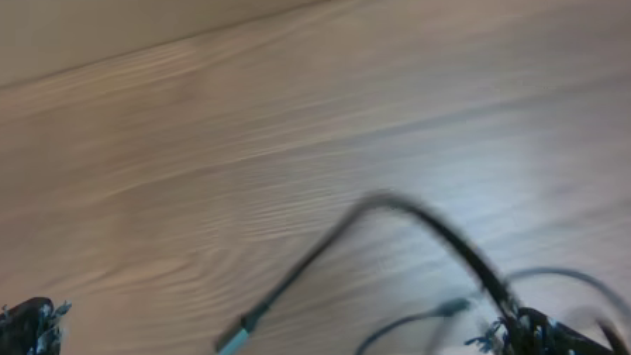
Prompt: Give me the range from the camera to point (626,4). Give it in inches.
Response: About 18.3 inches.

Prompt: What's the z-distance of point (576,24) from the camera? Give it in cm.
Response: Its depth is about 46.6 centimetres.

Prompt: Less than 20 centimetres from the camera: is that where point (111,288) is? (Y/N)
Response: N.

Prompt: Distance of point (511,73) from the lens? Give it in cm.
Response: Somewhere near 46.4 centimetres.

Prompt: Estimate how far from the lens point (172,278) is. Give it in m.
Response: Close to 0.465 metres.

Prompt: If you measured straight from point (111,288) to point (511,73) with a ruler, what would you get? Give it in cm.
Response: It's about 46.5 centimetres.

